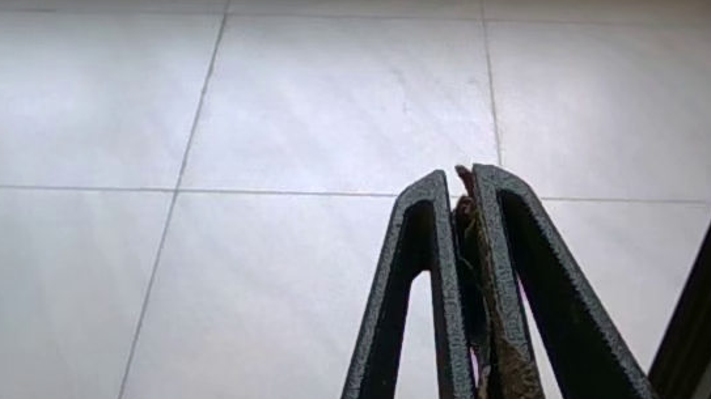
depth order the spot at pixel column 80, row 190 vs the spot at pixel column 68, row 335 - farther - The spot at pixel column 80, row 190
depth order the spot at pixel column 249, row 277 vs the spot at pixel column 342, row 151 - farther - The spot at pixel column 342, row 151
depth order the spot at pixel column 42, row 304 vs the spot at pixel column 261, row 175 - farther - The spot at pixel column 261, row 175
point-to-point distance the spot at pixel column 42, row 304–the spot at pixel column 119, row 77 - 0.60 m
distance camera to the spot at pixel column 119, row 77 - 1.80 m
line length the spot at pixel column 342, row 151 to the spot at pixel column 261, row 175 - 0.17 m
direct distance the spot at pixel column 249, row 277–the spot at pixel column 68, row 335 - 0.30 m
